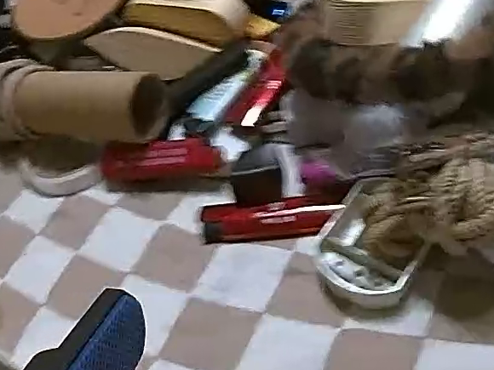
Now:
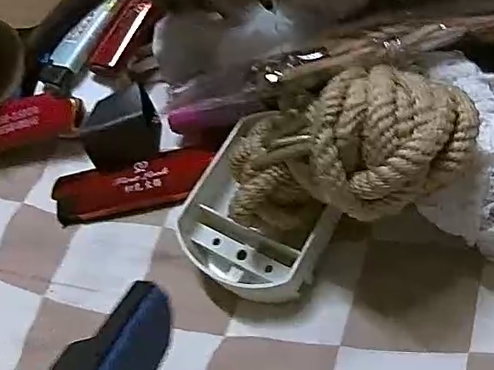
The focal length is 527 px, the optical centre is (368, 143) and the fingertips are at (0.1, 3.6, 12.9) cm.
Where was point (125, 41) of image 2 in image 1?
[259, 107]
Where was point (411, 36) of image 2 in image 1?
[490, 139]
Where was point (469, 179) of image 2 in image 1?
out of view
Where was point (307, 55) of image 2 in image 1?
[429, 146]
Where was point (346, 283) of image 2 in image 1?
[428, 297]
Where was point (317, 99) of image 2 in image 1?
[436, 175]
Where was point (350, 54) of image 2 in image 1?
[454, 148]
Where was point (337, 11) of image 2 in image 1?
[434, 113]
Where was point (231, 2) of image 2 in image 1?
[367, 100]
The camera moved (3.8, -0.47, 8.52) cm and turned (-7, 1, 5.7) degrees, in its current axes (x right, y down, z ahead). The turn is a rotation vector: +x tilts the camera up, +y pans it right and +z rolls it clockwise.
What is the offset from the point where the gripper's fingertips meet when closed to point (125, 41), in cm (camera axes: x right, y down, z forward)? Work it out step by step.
Match in image 1: (259, 107)
Lens distortion: too large to triangulate
Depth ~ 22.3 cm
Right of the camera ~ -11.3 cm
Down from the camera ~ -4.8 cm
Offset = (right, down, depth) - fingertips = (-11.3, -4.8, 22.3) - (0.1, 3.6, 12.9) = (-11.4, -8.4, 9.4) cm
Between the fingers? no
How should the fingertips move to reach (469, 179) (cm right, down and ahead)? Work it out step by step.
Match in image 1: out of view, so can't triangulate
Depth ~ 14.0 cm
Right of the camera = (x - centre x) * depth / focal length = (469 - 368) * 14.0 / 527 = 2.7 cm
Down from the camera = (y - centre y) * depth / focal length = (179 - 143) * 14.0 / 527 = 1.0 cm
Offset = (right, down, depth) - fingertips = (2.7, 1.0, 14.0) - (0.1, 3.6, 12.9) = (2.6, -2.6, 1.1) cm
Between the fingers? no
